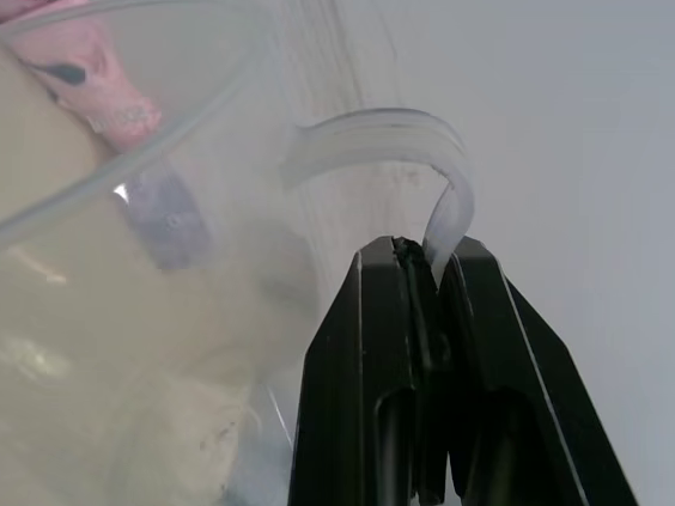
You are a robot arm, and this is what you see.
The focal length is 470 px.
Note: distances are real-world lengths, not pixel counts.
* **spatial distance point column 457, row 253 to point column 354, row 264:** 1.6 cm.
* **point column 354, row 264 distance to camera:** 7.3 cm.
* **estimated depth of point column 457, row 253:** 7.3 cm.
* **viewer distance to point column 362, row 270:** 7.0 cm.
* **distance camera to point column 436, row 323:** 6.7 cm.
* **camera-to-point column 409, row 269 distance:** 7.2 cm.
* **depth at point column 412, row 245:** 8.1 cm.
